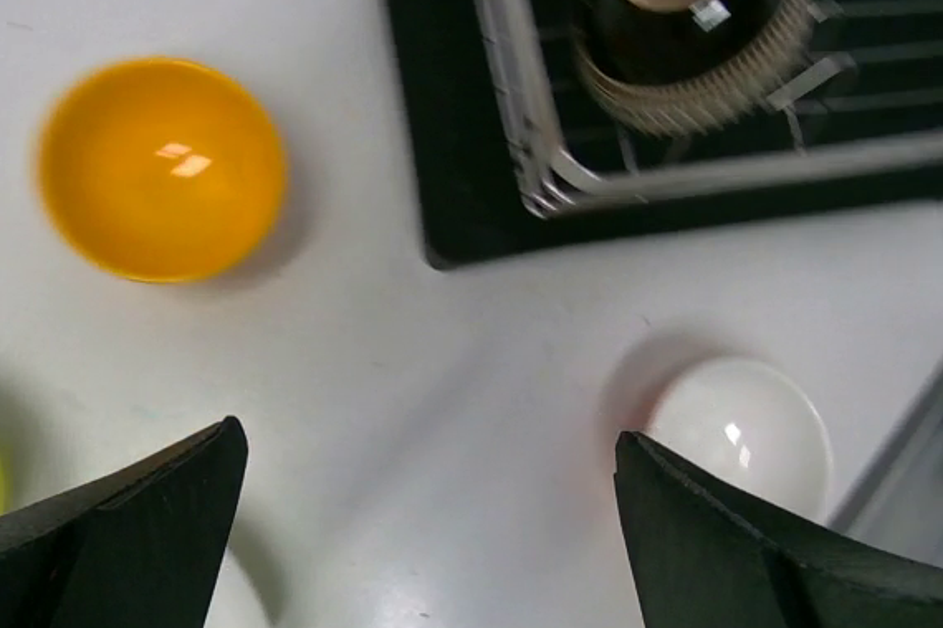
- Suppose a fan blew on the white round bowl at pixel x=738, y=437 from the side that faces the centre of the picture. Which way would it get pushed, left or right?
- Right.
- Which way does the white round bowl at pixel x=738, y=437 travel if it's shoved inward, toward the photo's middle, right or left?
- Left.
